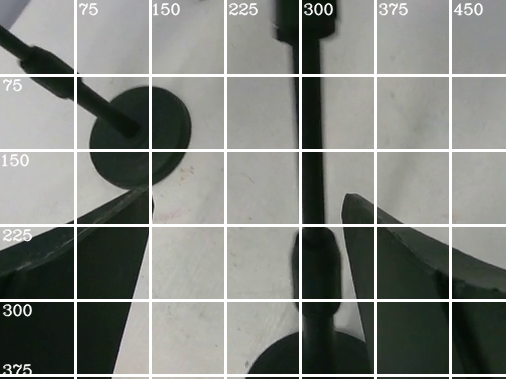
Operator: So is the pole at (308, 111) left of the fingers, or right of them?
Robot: right
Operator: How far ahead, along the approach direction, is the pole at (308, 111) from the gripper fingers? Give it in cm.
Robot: 1.7 centimetres
